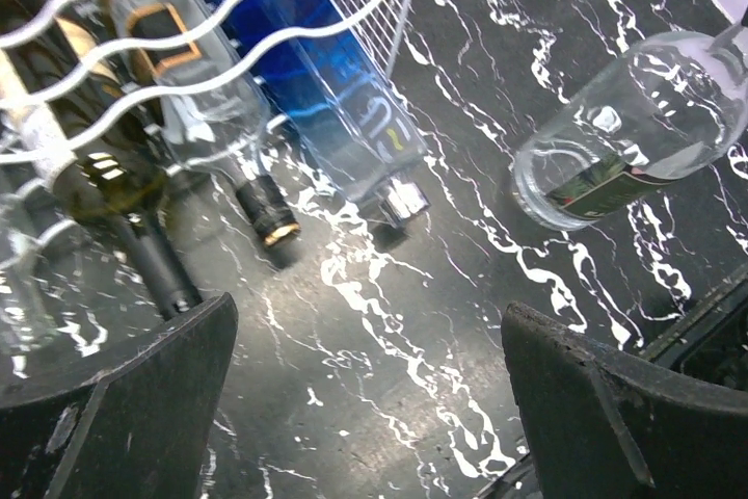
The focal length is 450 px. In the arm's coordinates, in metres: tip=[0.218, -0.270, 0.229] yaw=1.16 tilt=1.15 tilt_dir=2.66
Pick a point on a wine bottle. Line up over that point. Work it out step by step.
Wine bottle: pixel (103, 179)
Going straight down, the gripper lands at: (326, 348)
Error right in the image ~ -0.153 m
Error up in the image ~ 0.101 m
Image right, in the arm's axes = (cos(yaw), sin(yaw)) = (cos(1.16), sin(1.16)) = (0.399, 0.917)
Image up, in the arm's axes = (-sin(yaw), cos(yaw)) = (-0.917, 0.399)
Move = error right * image right + error up * image up = -0.153 * (0.399, 0.917) + 0.101 * (-0.917, 0.399) = (-0.154, -0.100) m
New position = tip + move = (0.218, -0.270) + (-0.154, -0.100) = (0.064, -0.370) m
Length of the move = sqrt((-0.154)**2 + (-0.100)**2) = 0.184 m
Lined up to begin with (within 0.02 m)? 0.184 >= 0.02, so no
